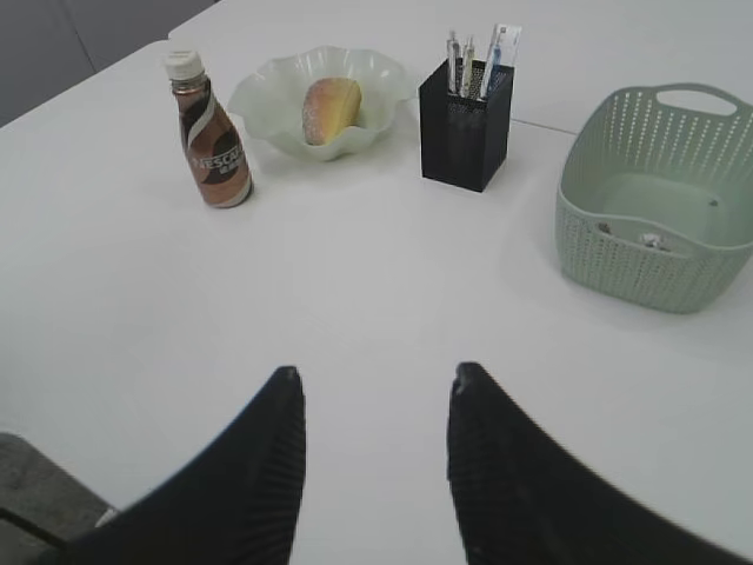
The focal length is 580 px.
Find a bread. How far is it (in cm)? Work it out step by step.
Location: (333, 99)
Endpoints: (302, 111), (358, 111)
Size in pixels = 358 − 302 = 56 px
Actual size ≈ 6.6 cm
Depth = focal length × actual size / size in pixels = 580 × 6.6 / 56 = 68.4 cm
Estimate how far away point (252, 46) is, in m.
0.91
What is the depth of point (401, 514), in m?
0.39
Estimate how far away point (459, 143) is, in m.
0.58
